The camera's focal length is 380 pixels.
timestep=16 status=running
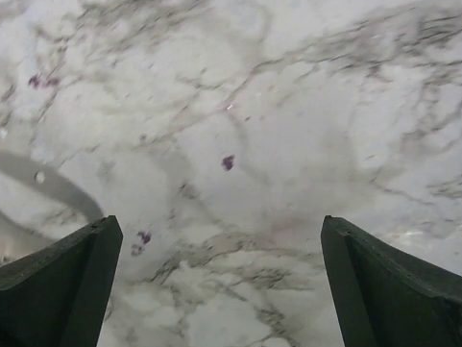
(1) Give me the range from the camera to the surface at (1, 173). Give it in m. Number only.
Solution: 0.281
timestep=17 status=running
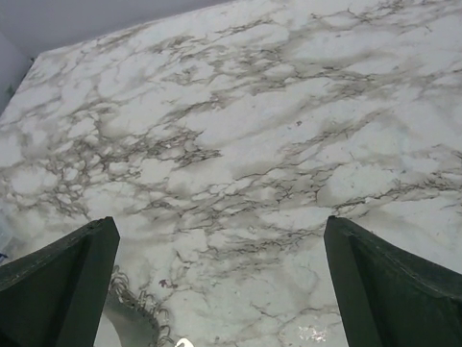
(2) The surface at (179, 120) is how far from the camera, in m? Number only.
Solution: 0.550
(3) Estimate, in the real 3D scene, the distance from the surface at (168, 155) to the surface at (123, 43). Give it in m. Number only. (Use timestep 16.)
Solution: 0.080
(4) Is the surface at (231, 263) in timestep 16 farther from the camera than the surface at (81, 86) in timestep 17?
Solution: Nope
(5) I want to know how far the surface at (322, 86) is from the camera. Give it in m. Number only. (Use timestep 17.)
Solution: 0.477
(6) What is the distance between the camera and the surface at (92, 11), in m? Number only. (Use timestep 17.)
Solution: 0.766
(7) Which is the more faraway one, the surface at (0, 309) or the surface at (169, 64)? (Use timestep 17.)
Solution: surface at (169, 64)
